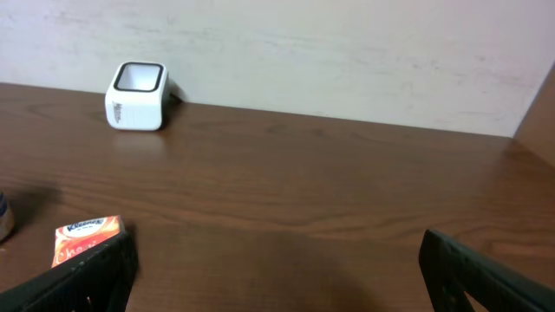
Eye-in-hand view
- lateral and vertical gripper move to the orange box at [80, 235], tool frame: Left 6.9 inches, then down 3.8 inches.
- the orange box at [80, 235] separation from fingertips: 9.2 inches.
